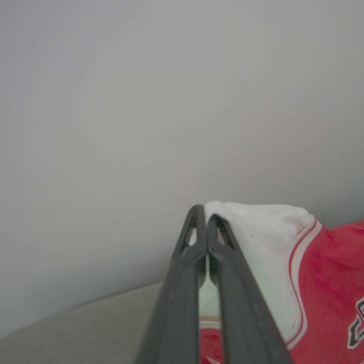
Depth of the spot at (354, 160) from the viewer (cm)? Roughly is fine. About 32 centimetres.
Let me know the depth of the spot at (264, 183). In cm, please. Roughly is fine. About 34 centimetres.
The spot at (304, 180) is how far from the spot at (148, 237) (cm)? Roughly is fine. About 25 centimetres.
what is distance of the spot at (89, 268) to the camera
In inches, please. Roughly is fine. About 17 inches.
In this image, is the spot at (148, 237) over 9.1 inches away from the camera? Yes.
